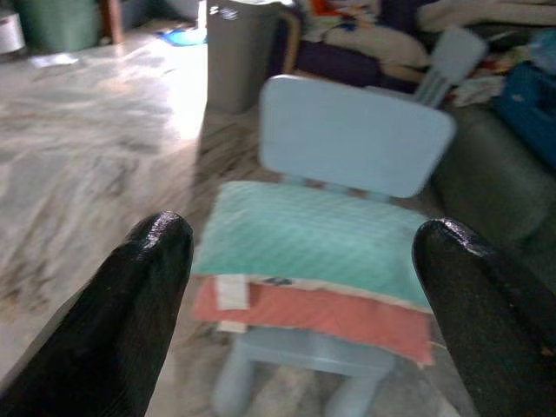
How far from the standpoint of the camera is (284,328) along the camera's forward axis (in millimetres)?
656

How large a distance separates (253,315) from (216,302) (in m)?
0.069

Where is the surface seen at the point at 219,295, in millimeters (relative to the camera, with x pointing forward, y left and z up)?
(581, 105, -146)

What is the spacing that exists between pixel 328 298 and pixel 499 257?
58.8 cm

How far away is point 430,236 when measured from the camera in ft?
0.316

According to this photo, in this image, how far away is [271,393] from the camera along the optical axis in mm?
868

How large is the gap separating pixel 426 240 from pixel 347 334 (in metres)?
0.584

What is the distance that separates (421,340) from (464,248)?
2.152ft

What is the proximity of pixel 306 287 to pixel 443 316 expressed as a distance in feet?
1.779

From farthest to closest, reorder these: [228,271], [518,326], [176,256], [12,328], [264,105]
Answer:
[12,328], [264,105], [228,271], [176,256], [518,326]

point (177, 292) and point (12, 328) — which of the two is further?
point (12, 328)

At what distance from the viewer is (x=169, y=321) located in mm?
86

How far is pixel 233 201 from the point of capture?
0.677 metres

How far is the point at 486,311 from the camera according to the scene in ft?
0.230

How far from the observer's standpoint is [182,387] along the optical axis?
2.755 ft

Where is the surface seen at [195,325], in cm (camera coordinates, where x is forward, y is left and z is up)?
(95.9, 23.8, -32.2)

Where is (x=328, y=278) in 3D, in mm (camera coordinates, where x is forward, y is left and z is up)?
(597, -78, -120)

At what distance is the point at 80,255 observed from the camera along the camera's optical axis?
106.5 cm

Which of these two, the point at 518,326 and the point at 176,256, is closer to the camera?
the point at 518,326

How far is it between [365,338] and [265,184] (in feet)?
1.148

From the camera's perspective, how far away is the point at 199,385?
85.0 cm

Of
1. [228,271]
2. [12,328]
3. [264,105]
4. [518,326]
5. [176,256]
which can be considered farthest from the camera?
[12,328]

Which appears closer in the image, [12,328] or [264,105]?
[264,105]
